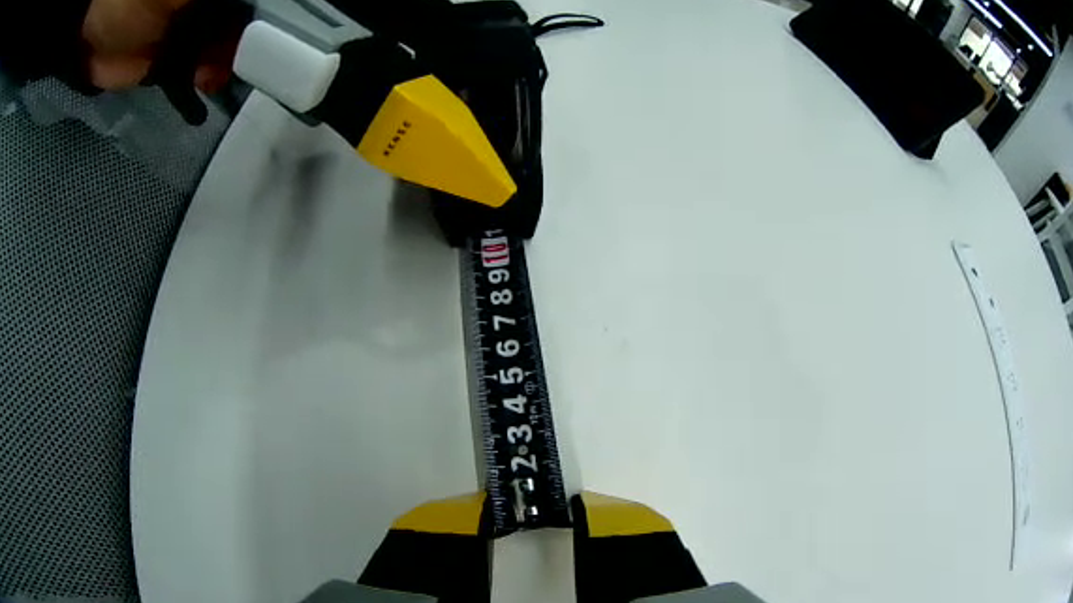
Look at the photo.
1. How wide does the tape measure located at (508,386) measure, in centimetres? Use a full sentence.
For the tape measure located at (508,386), the width is 2.5 cm.
